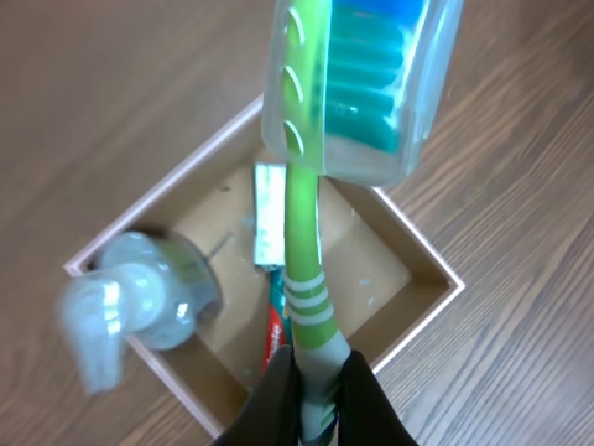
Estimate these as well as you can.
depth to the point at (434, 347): 14.3 in.
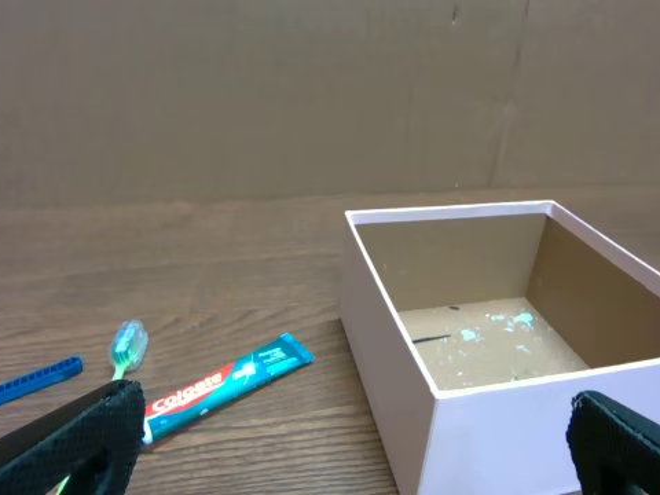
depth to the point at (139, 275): 17.6 in.
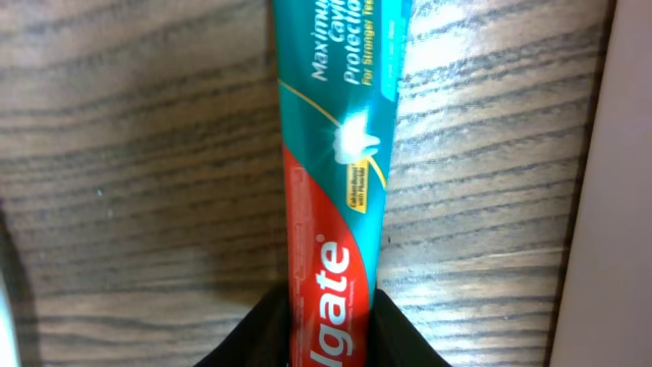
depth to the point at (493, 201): 3.7 in.
